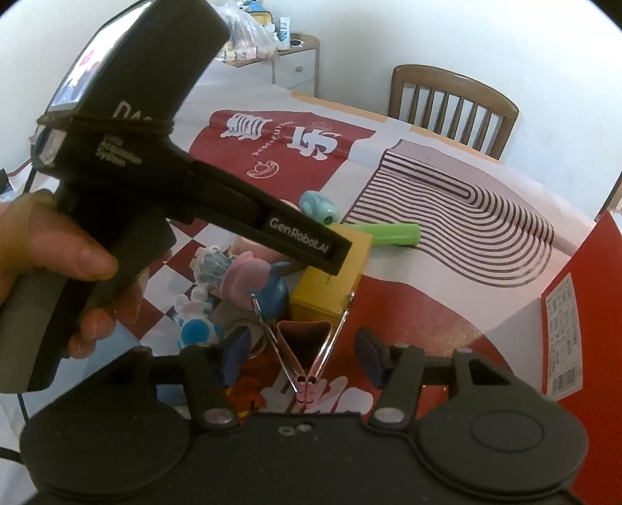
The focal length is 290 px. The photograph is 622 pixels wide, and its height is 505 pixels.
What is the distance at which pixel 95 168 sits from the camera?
0.253ft

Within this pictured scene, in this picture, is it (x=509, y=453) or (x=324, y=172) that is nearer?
(x=509, y=453)

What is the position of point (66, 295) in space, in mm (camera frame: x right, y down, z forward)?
(-100, 12, 90)

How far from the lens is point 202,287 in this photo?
0.187m

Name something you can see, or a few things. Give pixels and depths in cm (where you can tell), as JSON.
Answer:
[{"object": "yellow box", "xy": [329, 280]}, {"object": "pink binder clip", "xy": [303, 349], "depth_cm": 12.6}]

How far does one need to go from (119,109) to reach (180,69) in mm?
25

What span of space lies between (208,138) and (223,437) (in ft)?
1.260

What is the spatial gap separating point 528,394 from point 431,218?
0.712 feet

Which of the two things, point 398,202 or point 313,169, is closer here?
point 398,202

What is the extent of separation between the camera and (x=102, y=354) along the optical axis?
0.163 metres

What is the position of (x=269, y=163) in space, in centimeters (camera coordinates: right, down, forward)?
(-3.9, -11.3, 30.5)

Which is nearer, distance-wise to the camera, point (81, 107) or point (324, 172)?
point (81, 107)

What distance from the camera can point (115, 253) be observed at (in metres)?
0.102

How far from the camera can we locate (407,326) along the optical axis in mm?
179

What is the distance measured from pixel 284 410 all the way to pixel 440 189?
0.261 metres

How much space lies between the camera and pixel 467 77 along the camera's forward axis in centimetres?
70.4

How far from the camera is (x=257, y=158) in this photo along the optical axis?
0.312 metres

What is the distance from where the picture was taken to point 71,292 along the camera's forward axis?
0.301 feet
